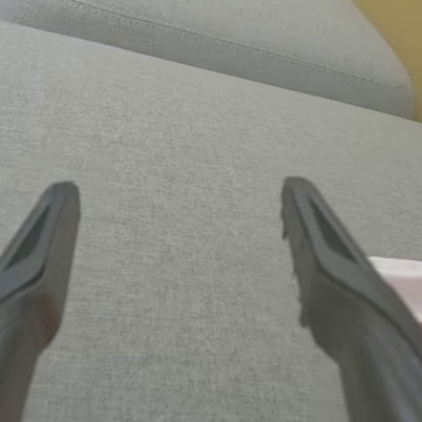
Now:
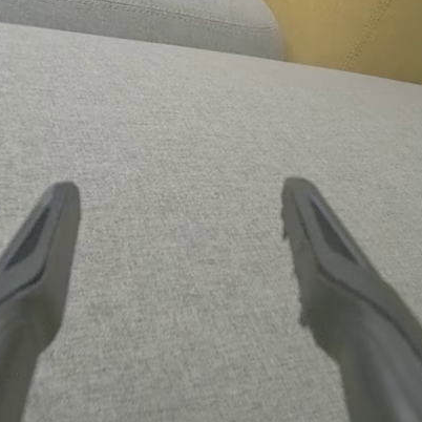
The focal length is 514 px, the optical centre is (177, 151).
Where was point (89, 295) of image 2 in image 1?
[290, 278]
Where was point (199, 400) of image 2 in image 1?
hidden
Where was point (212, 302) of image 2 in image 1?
hidden
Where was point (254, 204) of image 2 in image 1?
[400, 238]
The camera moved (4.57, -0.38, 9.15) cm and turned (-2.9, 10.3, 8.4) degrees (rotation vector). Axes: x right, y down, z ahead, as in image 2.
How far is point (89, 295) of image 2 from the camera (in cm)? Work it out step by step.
Same point in image 1: (290, 278)
Lens distortion: small
With the camera's turn undone = (290, 278) rotated by (2.9, -10.3, -8.4) degrees = (210, 237)
Disparity in x = 210 - 89 = 121 px
Pixels from centre = 210 - 177 = 33 px
Depth = (focal length * move right - pixels from centre * move ahead) / disparity = (514 * 4.57 - 33 * 9.15) / 121 = (2348.98 - 301.95) / 121 = 2047.03 / 121 = 16.9 cm
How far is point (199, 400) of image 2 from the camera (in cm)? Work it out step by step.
Same point in image 1: hidden, so can't triangulate
Depth: about 15.4 cm
